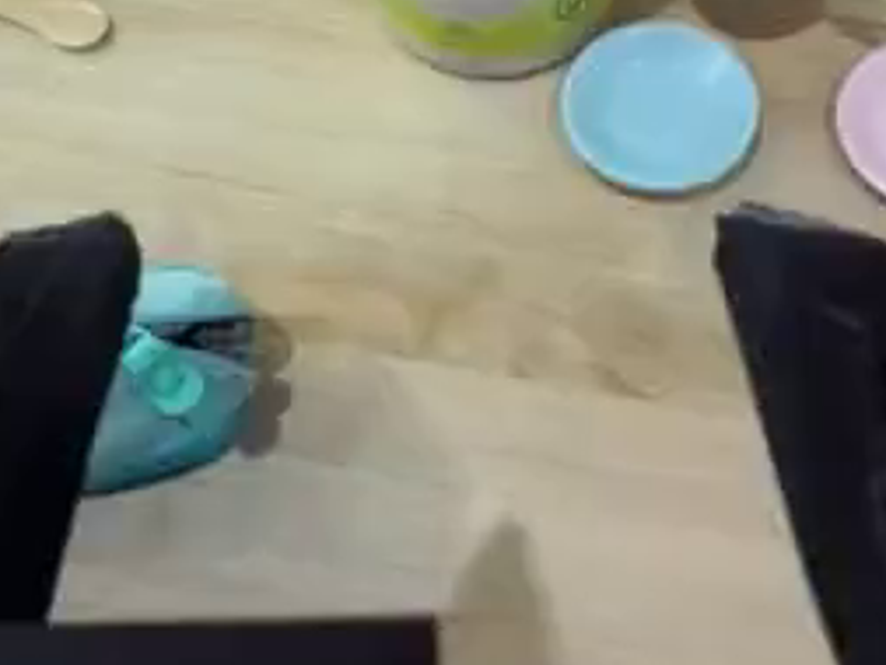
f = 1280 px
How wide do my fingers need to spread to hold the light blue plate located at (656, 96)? 3.1 in
